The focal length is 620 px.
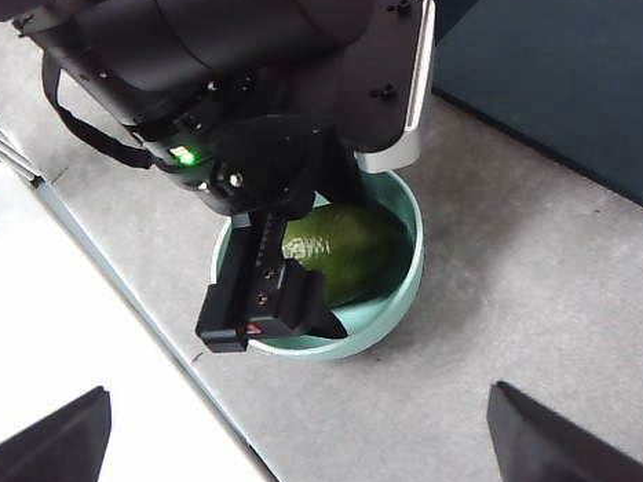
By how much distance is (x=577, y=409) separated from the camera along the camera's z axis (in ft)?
0.994

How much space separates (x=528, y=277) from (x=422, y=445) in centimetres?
10.6

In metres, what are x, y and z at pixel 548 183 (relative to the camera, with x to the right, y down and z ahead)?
(0.128, -0.032, 0.357)

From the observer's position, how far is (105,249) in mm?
455

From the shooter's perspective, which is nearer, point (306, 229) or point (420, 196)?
point (306, 229)

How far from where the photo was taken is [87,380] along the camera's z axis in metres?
0.409

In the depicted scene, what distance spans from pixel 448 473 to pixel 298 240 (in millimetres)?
138

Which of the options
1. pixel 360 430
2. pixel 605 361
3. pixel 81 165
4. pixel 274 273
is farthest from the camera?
pixel 81 165

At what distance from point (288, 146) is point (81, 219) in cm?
28.5

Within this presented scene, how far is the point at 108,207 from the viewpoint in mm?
471

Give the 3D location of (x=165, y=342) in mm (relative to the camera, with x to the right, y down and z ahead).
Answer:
(-104, 67, 408)

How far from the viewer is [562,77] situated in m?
0.379

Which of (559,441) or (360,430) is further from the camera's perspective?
(360,430)

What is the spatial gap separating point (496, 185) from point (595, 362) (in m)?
0.114

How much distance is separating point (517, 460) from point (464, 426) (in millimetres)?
220

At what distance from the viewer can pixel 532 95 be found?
0.381 meters

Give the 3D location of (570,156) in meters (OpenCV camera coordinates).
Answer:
(0.139, -0.047, 0.354)

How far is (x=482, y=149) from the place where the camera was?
0.381 meters

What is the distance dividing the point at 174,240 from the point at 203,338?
197 millimetres

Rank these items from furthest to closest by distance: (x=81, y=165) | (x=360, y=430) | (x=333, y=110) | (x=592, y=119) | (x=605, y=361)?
(x=81, y=165) → (x=592, y=119) → (x=360, y=430) → (x=605, y=361) → (x=333, y=110)

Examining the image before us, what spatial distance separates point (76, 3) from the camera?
17.1 centimetres

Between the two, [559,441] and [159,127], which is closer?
[559,441]

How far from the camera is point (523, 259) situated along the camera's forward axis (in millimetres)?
343
